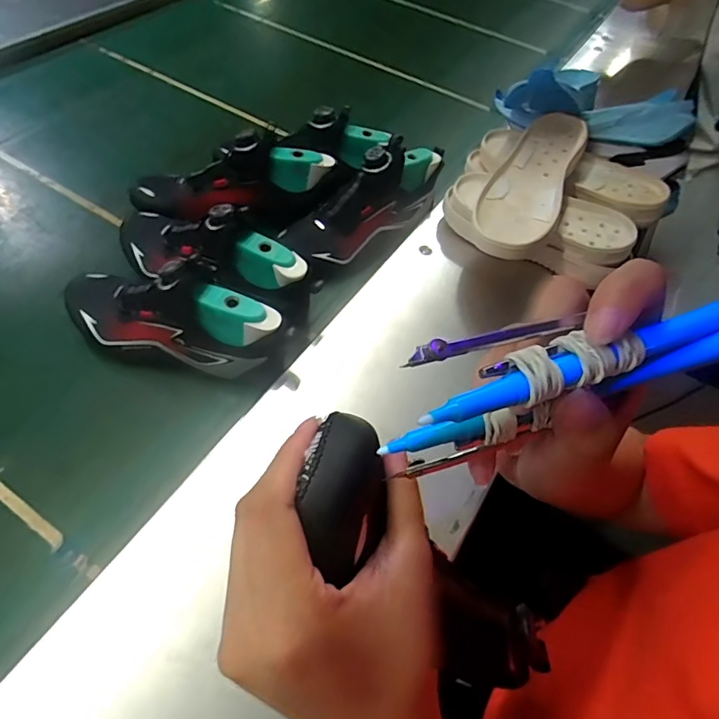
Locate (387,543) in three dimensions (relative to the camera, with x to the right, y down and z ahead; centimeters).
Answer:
(1.2, 7.5, 19.6)

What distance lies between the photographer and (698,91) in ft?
3.12

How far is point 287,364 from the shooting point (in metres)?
0.55

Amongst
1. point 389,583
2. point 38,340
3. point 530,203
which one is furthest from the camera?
point 530,203

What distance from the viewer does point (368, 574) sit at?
7.14 inches

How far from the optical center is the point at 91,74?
830mm

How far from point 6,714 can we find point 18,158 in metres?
0.72

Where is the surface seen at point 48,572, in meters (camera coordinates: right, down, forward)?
(-0.263, 0.180, 0.406)

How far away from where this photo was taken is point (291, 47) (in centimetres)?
98.7

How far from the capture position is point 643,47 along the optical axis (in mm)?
1118

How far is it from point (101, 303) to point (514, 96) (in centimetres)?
56.8

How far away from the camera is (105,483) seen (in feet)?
1.49

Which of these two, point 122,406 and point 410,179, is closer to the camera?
point 122,406

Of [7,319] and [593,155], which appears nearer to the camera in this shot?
[7,319]

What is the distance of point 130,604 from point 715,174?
50.68 inches

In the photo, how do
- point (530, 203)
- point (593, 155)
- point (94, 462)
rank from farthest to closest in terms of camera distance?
point (593, 155), point (530, 203), point (94, 462)

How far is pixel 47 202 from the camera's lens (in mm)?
646

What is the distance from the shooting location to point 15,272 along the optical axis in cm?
56.4

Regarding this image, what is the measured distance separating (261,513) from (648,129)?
68.7 centimetres

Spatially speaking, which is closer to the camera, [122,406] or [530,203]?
[122,406]

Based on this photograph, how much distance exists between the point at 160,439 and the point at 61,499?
0.319ft

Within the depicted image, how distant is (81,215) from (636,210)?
2.331 ft

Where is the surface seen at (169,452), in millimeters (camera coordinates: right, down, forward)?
(-190, 93, 479)
